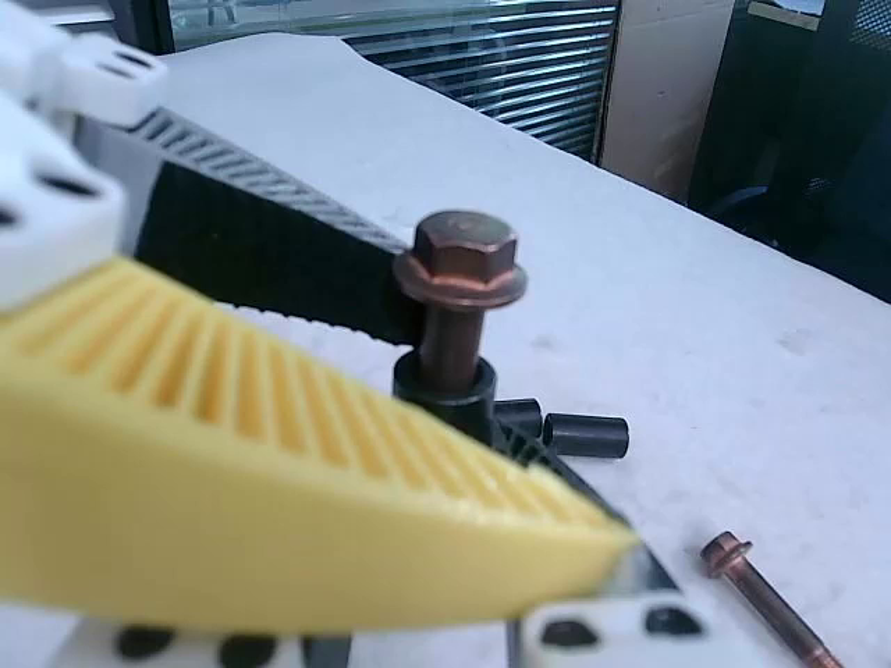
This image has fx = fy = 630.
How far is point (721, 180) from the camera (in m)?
1.610
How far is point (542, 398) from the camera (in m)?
0.310
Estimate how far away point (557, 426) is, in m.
0.270
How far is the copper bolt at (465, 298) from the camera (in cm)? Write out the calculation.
Physical size ≈ 1.6 cm
Edges: (428, 308), (525, 283)
Apparent size = √((525 − 428)² + (308 − 283)²) = 100 px
Depth = focal length × physical size ÷ apparent size = 630 × 1.6 ÷ 100 = 10.1 cm
